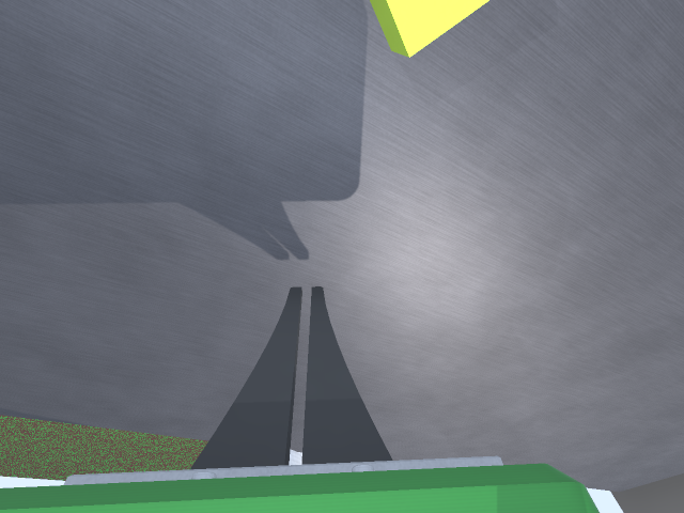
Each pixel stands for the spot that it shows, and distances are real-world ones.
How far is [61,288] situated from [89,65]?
0.362 feet

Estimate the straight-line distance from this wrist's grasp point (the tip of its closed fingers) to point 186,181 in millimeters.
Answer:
66

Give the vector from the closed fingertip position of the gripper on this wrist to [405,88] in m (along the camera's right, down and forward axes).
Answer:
(0.037, -0.072, -0.037)

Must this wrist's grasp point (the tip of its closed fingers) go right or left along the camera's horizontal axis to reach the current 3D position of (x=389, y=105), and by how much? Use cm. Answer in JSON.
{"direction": "right", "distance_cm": 3.2}

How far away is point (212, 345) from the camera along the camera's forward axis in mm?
178

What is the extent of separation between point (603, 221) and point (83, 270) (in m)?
0.24

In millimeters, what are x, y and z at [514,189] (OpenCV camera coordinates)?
(73, -28, 123)

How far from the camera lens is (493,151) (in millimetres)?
112

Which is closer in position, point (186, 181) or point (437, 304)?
point (186, 181)

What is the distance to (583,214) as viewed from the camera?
13.2 centimetres

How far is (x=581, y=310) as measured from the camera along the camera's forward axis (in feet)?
0.58

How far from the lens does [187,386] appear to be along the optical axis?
0.21 m

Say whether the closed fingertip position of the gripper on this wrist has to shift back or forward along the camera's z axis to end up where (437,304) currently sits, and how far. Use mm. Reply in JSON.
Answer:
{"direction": "forward", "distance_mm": 31}

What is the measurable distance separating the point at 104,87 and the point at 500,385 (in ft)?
0.94

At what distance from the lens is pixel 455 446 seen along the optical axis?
0.30m

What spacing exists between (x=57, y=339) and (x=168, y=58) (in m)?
0.17

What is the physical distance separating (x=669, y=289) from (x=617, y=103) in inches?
5.22

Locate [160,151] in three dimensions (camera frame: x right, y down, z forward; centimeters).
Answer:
(-6.6, -3.8, 10.6)

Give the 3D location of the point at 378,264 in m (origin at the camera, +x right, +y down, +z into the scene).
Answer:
(0.018, 0.004, 0.145)

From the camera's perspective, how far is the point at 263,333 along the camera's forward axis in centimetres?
17.4

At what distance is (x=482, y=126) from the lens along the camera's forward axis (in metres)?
0.11

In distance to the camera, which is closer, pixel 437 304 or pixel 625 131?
pixel 625 131

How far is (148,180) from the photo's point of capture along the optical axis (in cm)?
11.2

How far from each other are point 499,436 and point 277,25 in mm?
371
